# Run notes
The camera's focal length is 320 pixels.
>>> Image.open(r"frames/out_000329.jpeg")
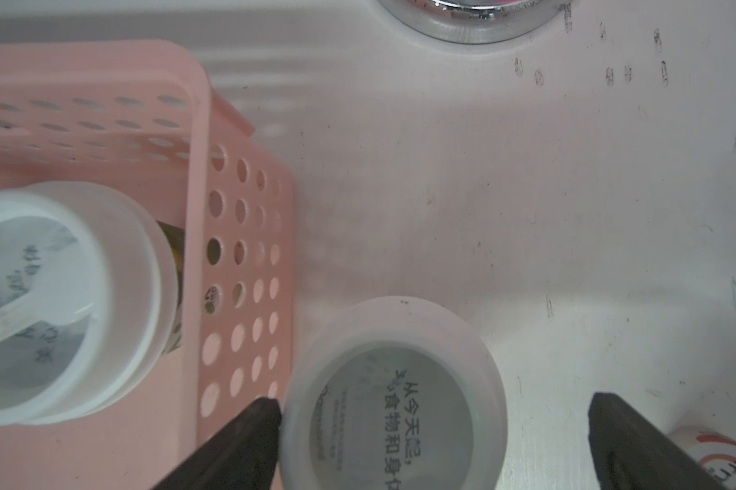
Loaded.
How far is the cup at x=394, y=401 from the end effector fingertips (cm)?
About 1.0 centimeters.
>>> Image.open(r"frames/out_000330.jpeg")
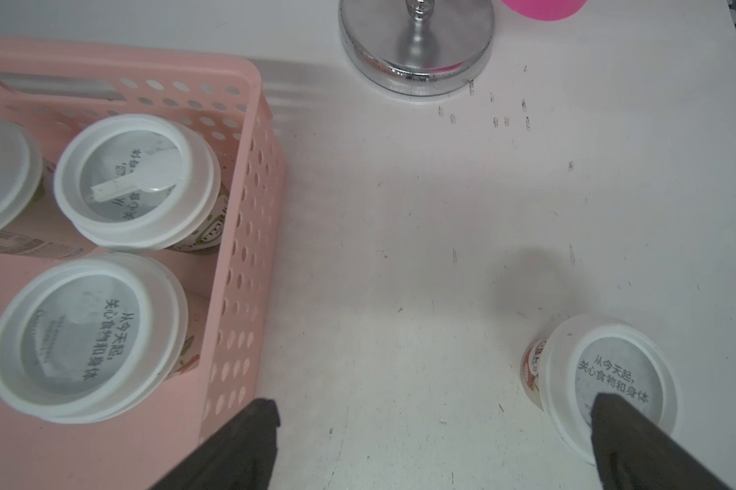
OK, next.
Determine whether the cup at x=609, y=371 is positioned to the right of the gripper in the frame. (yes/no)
Yes.
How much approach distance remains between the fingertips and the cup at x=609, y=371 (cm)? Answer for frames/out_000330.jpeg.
Roughly 6.6 centimeters.
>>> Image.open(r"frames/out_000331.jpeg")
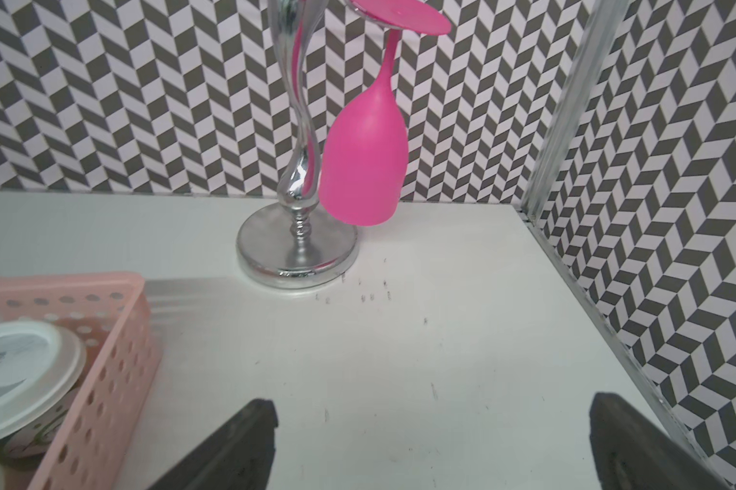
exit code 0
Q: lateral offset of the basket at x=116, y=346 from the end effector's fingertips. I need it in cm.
Something like 19.8 centimeters left.
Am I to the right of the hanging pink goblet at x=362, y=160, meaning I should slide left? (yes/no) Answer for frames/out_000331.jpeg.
Yes.
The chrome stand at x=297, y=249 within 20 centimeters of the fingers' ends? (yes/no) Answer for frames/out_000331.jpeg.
No.
